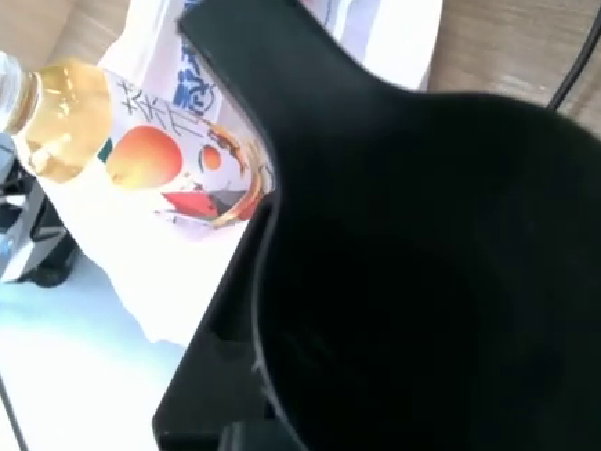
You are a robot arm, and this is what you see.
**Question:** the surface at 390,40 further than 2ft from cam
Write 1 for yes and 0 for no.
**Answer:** 0

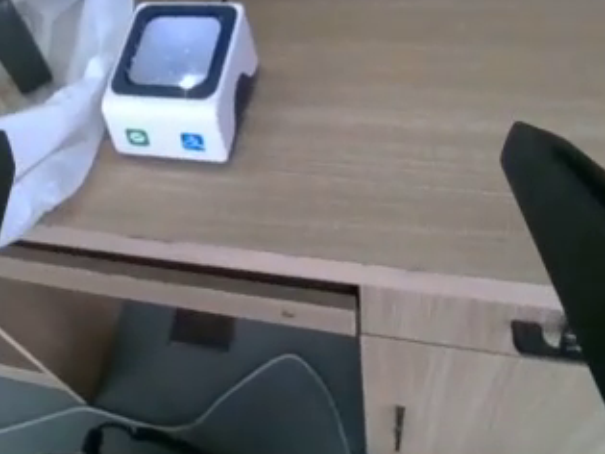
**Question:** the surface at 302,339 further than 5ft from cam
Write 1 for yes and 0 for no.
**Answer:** 0

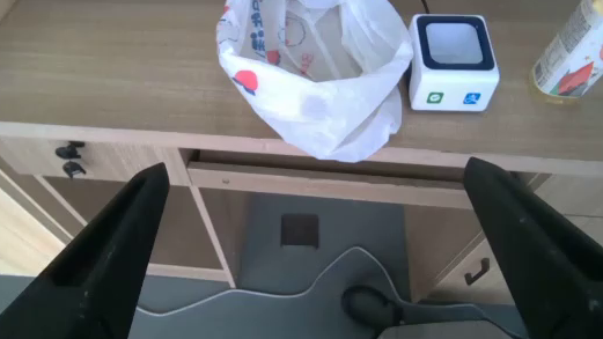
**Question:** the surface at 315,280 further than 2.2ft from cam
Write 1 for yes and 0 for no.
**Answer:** 1

